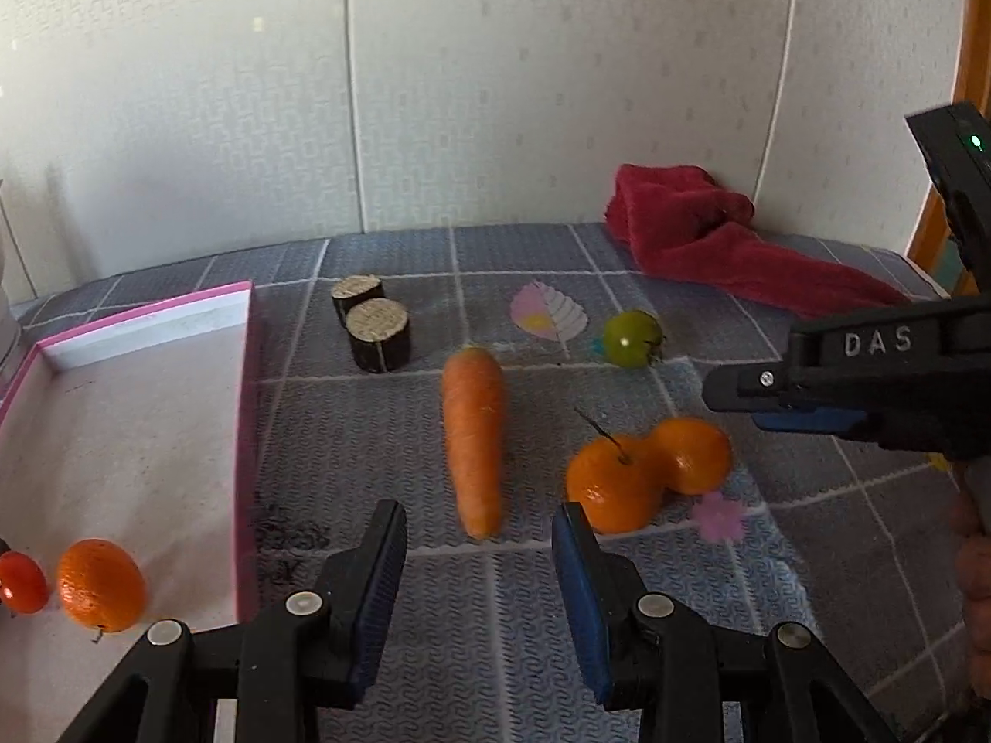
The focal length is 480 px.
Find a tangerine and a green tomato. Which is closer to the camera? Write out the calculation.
Tangerine: pixel (697, 455), depth ~ 18.2 cm
Green tomato: pixel (633, 335), depth ~ 24.1 cm
Comparison: 18.2 < 24.1
Closer to the camera: tangerine
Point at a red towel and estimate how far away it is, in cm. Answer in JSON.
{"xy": [684, 227], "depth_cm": 30.6}
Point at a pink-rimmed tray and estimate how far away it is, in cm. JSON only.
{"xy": [122, 430], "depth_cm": 21.4}
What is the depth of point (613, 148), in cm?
36.3
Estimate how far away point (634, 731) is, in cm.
12.5
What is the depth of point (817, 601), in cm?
15.2
